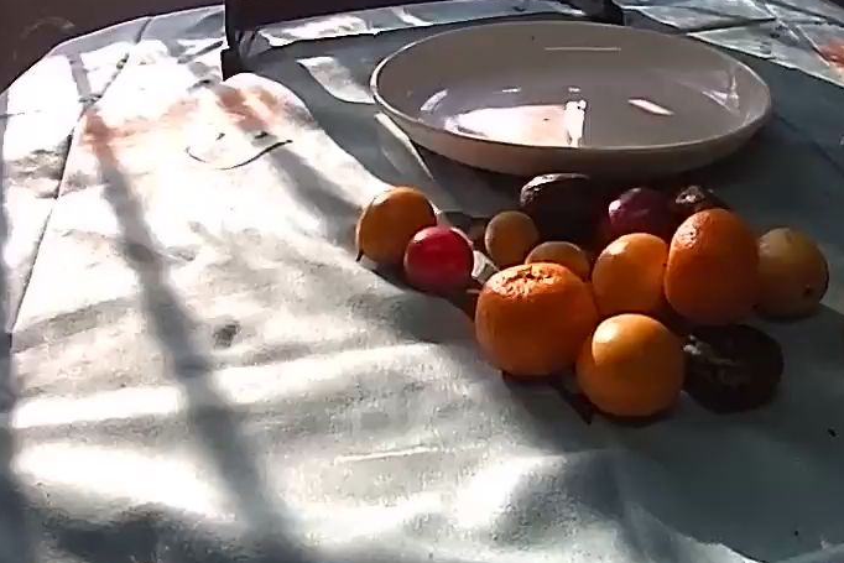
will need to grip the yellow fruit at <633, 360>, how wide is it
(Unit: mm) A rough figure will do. ~38 millimeters
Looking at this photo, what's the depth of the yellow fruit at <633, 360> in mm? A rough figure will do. ~260 millimeters
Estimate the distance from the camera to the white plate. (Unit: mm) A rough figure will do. ~501 millimeters
